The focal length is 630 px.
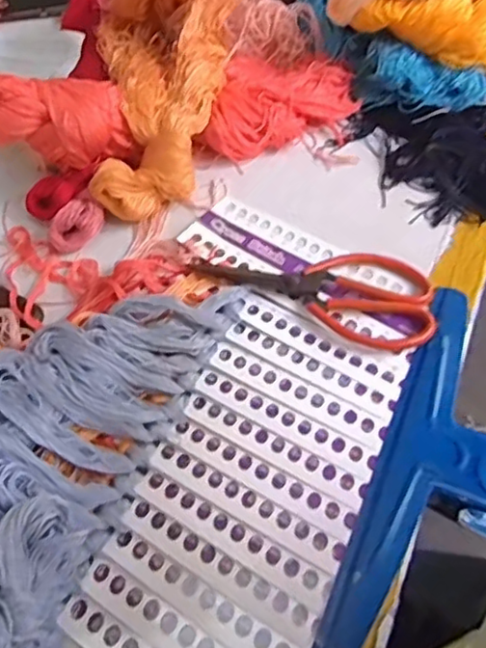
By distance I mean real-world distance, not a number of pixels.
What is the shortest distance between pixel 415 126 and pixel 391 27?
0.107m

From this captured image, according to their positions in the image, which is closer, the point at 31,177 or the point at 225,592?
the point at 225,592

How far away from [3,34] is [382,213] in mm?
549

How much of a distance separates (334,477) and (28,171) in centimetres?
42.5

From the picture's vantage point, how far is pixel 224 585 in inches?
16.98

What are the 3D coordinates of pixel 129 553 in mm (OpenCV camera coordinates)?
(-78, 151, 438)

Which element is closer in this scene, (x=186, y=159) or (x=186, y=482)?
(x=186, y=482)

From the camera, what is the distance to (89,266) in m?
0.568

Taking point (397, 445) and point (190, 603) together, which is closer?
point (190, 603)

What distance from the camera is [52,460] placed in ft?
1.451

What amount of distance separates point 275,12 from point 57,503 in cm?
55.3

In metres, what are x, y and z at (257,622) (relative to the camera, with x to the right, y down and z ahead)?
(0.007, 0.183, 0.422)

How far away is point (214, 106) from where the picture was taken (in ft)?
2.022

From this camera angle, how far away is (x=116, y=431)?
0.465 meters

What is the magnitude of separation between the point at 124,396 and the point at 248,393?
0.318 ft

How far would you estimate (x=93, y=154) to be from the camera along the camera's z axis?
1.872 feet

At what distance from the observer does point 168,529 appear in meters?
0.447

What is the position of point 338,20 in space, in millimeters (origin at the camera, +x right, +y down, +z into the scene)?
(99, -313, 622)

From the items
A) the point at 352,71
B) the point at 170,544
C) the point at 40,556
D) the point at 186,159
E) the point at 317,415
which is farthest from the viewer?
the point at 352,71

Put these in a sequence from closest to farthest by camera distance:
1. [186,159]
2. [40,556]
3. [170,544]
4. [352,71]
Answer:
[40,556]
[170,544]
[186,159]
[352,71]

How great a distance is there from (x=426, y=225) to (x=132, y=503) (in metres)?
0.364

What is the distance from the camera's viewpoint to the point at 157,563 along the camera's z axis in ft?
1.434

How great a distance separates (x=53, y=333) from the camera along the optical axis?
1.562 ft
